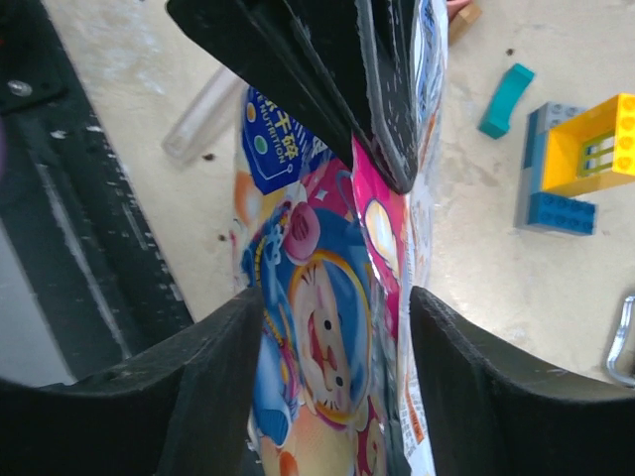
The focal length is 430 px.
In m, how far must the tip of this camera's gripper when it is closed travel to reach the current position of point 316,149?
0.11

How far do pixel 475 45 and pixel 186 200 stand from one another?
13.72 inches

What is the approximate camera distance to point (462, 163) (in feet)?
1.47

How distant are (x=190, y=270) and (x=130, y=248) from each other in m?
0.06

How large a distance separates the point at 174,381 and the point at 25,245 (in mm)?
391

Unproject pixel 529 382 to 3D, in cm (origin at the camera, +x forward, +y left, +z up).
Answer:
(7.0, -3.6, -2.4)

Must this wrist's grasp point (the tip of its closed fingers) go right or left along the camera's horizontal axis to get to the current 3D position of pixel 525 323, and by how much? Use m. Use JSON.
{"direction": "right", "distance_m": 0.214}

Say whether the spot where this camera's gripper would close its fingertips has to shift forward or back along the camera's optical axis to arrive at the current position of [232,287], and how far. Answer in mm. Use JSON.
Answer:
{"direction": "forward", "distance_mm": 257}

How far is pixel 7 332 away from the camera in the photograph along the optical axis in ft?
1.25

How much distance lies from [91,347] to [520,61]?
522 mm

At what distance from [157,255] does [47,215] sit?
0.10 meters

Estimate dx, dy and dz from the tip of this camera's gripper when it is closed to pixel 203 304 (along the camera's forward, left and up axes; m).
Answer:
(0.261, 0.112, -0.035)

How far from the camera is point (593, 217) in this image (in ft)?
1.37

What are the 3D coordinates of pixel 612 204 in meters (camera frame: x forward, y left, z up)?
(0.466, -0.332, 0.037)

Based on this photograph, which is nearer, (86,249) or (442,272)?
(86,249)

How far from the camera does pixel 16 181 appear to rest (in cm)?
39.2

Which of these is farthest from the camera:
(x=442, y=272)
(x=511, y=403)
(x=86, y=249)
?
(x=442, y=272)

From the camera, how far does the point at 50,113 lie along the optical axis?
40.4 centimetres

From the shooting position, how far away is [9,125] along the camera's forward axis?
397 mm

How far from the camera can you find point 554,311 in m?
0.45

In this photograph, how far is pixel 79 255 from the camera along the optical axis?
393 millimetres

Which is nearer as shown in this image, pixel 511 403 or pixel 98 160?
pixel 511 403

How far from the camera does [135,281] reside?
40.0 cm

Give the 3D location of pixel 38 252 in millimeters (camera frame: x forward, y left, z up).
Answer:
(389, 246, -13)

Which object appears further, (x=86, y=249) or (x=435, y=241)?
(x=435, y=241)

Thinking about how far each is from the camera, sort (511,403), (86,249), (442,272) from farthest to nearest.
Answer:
(442,272), (86,249), (511,403)

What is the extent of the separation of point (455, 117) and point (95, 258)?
1.249 feet
